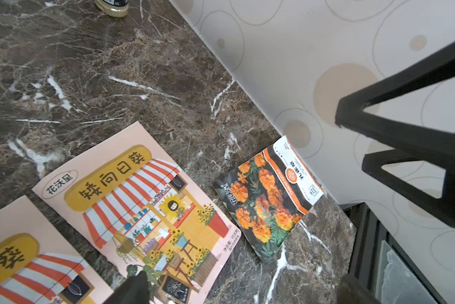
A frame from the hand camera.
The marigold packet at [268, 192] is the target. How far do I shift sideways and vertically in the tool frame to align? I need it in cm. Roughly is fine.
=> 4 centimetres to the right, then 10 centimetres down.
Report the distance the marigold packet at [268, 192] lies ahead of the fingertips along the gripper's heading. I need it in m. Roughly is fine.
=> About 0.21 metres.
